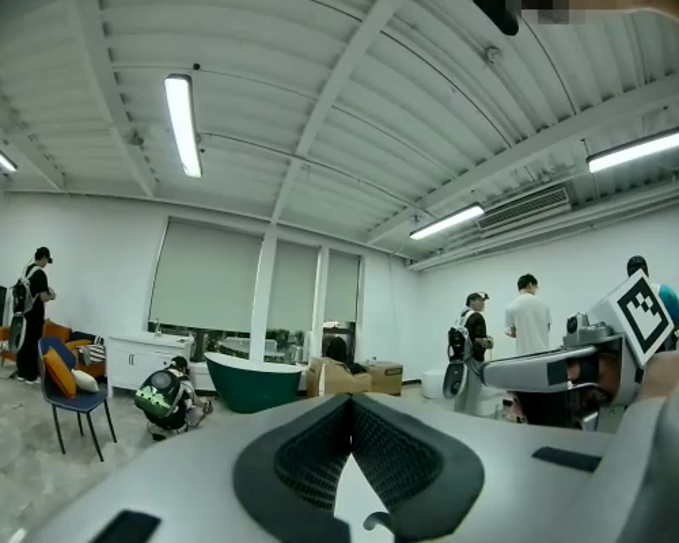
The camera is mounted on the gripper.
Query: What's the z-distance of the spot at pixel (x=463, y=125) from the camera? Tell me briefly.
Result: The distance from the camera to the spot at pixel (x=463, y=125) is 56 in.
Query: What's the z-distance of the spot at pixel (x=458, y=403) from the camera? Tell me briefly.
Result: The distance from the camera to the spot at pixel (x=458, y=403) is 75 in.
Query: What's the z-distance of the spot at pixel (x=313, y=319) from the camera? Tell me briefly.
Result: The distance from the camera to the spot at pixel (x=313, y=319) is 130 in.
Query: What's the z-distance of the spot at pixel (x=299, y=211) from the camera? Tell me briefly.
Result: The distance from the camera to the spot at pixel (x=299, y=211) is 124 in.
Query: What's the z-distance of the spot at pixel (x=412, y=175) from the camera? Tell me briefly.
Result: The distance from the camera to the spot at pixel (x=412, y=175) is 86 in.
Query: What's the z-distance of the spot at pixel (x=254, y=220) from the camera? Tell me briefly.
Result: The distance from the camera to the spot at pixel (x=254, y=220) is 124 in.
